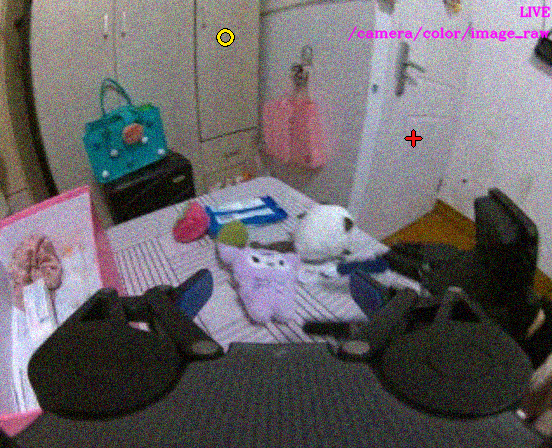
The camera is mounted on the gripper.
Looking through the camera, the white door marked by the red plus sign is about one hundred five centimetres away.
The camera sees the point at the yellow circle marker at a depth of ninety-six centimetres.
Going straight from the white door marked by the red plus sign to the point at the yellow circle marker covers ninety-nine centimetres.
